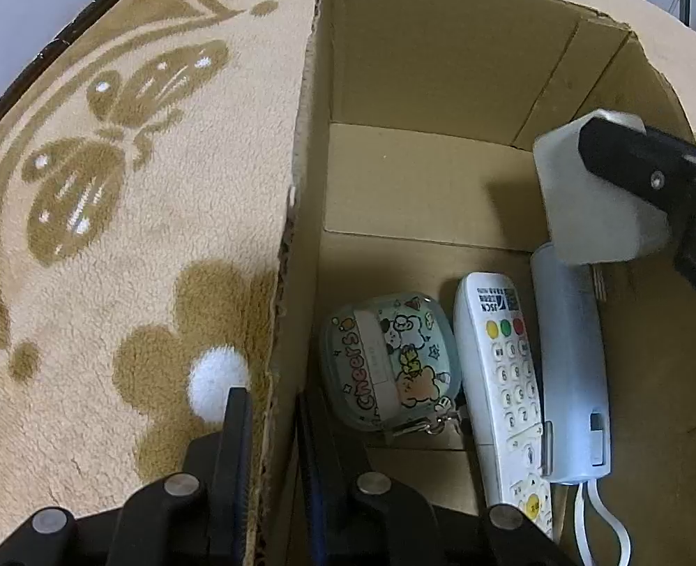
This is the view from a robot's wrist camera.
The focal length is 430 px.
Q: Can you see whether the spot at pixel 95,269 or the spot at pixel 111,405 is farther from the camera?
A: the spot at pixel 95,269
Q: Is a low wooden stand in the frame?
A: no
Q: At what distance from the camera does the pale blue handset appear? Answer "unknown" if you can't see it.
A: approximately 16 centimetres
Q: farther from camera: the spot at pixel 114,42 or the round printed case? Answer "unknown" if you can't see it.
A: the spot at pixel 114,42
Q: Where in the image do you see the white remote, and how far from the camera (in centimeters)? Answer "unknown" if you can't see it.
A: 502,380, 16 centimetres
